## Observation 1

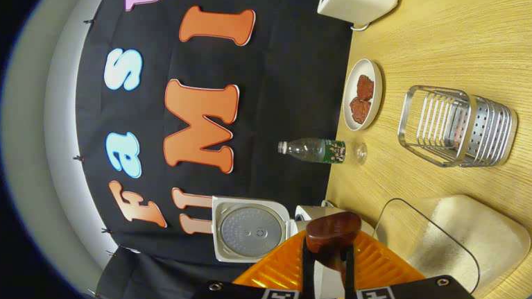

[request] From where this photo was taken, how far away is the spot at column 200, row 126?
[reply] 32.7 in
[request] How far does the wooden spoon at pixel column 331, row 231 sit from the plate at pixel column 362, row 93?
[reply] 20.8 in
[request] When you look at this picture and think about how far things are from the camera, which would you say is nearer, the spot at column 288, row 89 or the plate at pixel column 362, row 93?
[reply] The plate at pixel column 362, row 93
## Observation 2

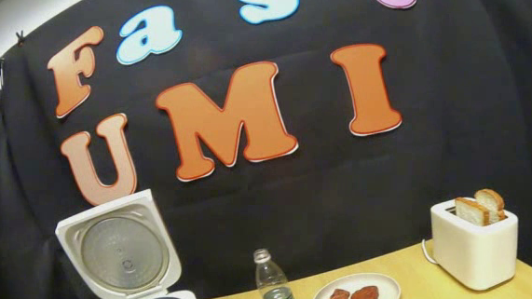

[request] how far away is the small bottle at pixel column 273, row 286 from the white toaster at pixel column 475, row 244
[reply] 15.7 in
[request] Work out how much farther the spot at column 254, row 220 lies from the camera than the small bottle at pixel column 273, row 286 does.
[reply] 13.1 in
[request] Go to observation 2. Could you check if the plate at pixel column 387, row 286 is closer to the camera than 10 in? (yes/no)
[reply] No
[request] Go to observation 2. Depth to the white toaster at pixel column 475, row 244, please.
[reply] 16.5 in
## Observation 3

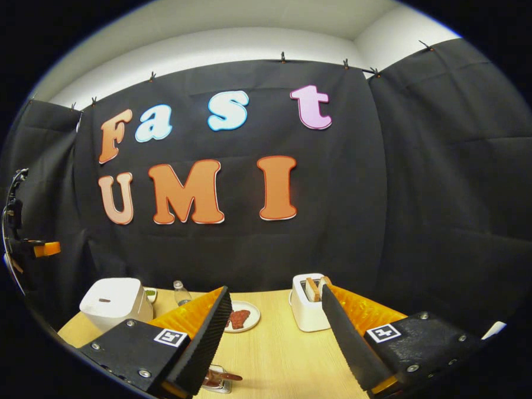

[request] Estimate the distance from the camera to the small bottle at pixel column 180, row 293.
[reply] 20.0 in
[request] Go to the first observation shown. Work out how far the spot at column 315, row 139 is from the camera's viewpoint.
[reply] 19.9 in
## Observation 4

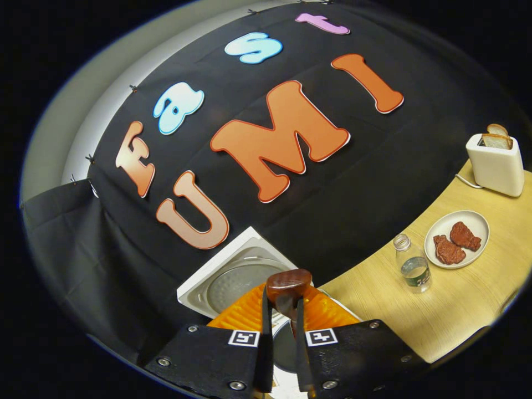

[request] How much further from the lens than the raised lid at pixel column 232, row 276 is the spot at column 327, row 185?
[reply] 10.1 in
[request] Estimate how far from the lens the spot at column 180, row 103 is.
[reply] 21.0 in
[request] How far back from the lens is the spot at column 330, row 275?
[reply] 24.4 in
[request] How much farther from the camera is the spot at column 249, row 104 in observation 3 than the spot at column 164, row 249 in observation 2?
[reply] 8.4 in
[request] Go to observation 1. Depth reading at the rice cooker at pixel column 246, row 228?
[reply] 23.5 in
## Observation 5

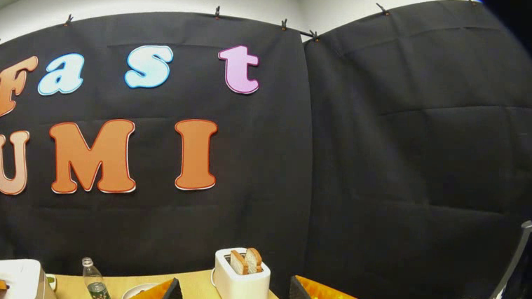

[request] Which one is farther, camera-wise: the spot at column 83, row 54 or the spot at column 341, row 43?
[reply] The spot at column 341, row 43
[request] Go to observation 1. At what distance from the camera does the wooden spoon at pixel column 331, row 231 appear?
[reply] 3.7 in
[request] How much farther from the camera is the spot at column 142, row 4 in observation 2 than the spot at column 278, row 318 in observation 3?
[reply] 12.5 in
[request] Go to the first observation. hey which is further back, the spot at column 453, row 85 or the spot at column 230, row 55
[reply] The spot at column 230, row 55
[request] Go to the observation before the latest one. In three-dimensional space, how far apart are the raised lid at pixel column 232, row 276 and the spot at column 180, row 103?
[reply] 26.9 in
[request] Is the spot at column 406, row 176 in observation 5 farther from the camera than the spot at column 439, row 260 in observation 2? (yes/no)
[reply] Yes
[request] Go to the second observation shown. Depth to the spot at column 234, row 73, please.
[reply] 33.0 in
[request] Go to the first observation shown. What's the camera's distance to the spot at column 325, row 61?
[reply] 28.6 in
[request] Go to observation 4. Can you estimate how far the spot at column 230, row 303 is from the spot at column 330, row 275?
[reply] 19.1 in
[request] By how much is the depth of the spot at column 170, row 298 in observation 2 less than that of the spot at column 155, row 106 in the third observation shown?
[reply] 9.2 in
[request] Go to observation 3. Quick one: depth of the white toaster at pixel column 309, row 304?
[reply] 17.4 in
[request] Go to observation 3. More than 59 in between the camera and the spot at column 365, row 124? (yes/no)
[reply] No
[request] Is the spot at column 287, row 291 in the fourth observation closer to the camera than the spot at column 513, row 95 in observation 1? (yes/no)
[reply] Yes
